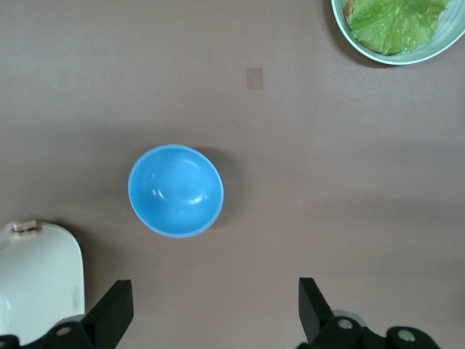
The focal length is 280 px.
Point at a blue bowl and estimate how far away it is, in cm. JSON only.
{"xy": [175, 187], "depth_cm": 44.8}
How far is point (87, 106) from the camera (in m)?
0.424
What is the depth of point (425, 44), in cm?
38.3
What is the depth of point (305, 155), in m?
0.435
